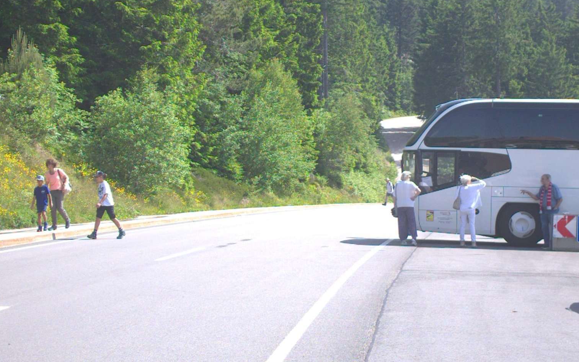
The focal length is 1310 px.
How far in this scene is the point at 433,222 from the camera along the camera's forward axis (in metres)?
30.6

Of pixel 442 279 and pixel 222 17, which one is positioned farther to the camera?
pixel 222 17

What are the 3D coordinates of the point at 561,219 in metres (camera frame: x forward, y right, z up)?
(28.56, 5.93, -0.82)

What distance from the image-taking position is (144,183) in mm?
50026

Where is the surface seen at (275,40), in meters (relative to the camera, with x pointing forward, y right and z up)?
(77.77, -0.83, 8.25)

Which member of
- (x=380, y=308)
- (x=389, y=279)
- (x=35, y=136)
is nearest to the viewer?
(x=380, y=308)

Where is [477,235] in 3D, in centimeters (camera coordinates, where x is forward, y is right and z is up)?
(2941, 420, -120)

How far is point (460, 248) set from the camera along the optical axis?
93.3 feet

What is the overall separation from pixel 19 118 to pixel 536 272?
24.7m

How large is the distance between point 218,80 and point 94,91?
6733mm

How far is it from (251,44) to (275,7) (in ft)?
24.5

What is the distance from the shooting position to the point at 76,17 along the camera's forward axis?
5534cm

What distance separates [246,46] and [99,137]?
76.7ft

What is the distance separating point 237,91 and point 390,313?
5275 cm

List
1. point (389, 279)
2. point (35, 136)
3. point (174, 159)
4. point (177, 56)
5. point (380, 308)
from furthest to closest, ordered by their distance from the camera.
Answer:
point (177, 56)
point (174, 159)
point (35, 136)
point (389, 279)
point (380, 308)

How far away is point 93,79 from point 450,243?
90.8 feet

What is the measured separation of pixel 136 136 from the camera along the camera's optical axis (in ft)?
159

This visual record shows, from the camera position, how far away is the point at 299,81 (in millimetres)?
75368

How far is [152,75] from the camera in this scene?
178 feet

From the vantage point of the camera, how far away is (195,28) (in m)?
60.3

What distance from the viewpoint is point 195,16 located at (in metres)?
56.9

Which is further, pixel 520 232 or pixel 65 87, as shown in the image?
pixel 65 87

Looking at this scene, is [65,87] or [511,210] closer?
[511,210]
